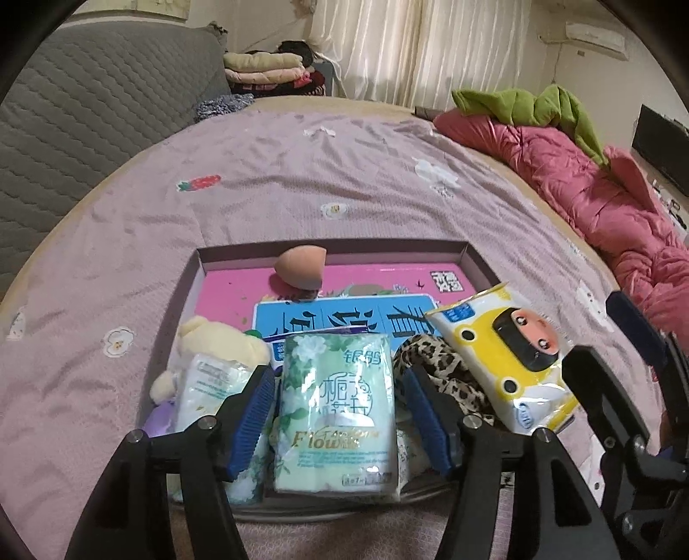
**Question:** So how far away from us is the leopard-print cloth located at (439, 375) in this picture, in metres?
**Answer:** 0.125 metres.

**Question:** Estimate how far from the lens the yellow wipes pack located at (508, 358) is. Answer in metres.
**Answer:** Close to 0.128 metres.

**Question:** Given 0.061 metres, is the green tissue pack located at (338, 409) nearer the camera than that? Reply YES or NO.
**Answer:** NO

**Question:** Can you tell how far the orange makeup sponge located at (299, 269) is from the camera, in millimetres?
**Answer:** The depth is 223 millimetres.

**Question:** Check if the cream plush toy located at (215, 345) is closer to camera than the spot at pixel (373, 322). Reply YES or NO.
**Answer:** YES

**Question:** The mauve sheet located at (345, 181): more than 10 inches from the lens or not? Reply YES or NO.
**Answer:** YES

